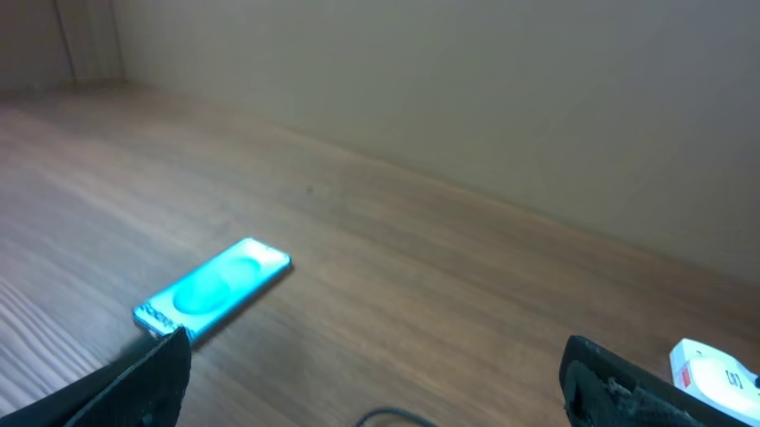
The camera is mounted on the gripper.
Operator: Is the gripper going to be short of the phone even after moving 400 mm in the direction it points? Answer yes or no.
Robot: no
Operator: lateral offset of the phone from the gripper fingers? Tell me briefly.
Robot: 166 mm to the left, approximately.
